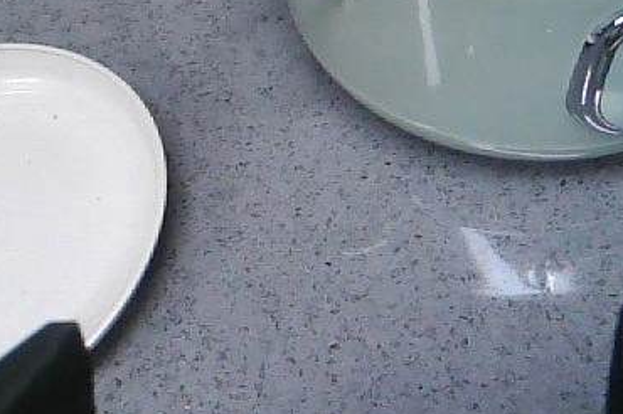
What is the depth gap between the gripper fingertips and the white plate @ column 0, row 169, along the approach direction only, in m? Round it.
0.28 meters.
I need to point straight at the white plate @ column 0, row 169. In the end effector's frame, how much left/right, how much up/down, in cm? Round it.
Left by 16 centimeters; down by 8 centimeters.
